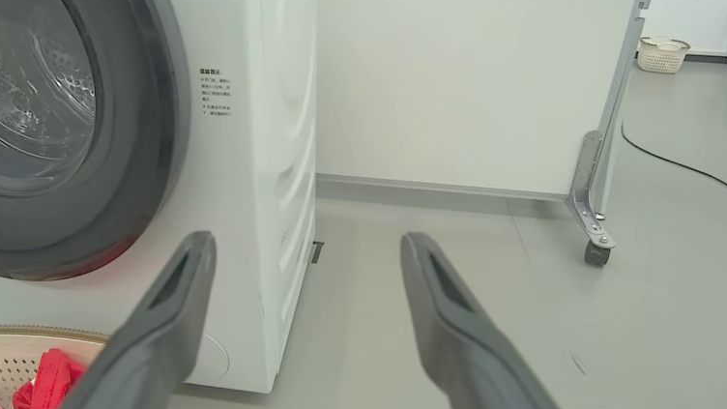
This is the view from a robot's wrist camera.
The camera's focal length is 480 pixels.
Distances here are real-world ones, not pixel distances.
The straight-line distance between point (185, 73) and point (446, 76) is 737 mm.
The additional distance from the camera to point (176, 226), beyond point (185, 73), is 73 mm.
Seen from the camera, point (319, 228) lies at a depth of 1059 mm.
